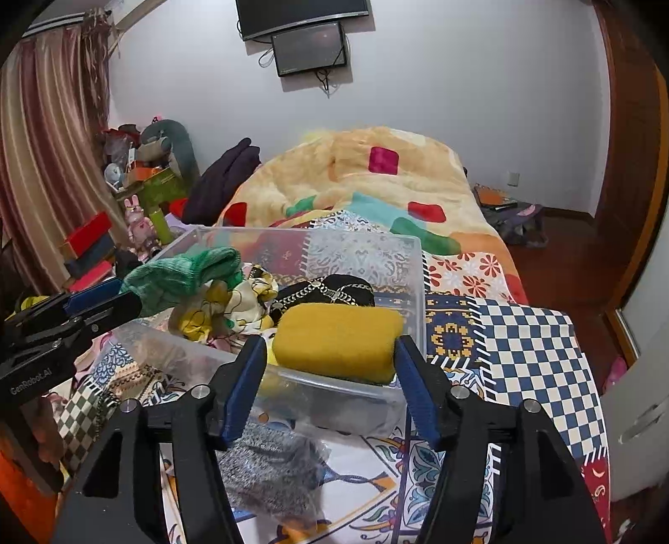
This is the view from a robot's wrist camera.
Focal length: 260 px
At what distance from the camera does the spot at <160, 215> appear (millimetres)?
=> 935 millimetres
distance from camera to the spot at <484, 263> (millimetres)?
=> 376 millimetres
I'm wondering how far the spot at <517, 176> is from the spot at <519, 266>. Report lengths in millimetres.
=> 709 millimetres
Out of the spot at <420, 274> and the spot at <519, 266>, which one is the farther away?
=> the spot at <519, 266>
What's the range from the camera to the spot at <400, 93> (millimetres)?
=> 1185 millimetres
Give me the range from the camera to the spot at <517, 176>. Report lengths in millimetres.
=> 1334 millimetres
